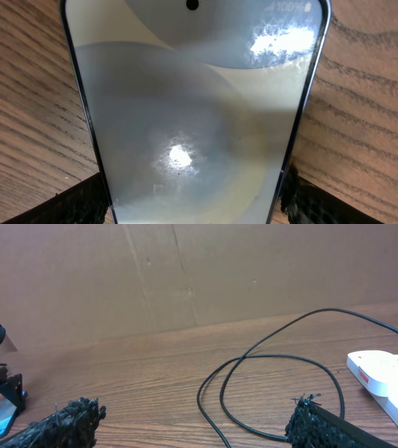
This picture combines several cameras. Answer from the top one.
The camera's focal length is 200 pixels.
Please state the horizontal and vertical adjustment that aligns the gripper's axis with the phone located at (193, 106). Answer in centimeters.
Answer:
left by 0.1; up by 4.1
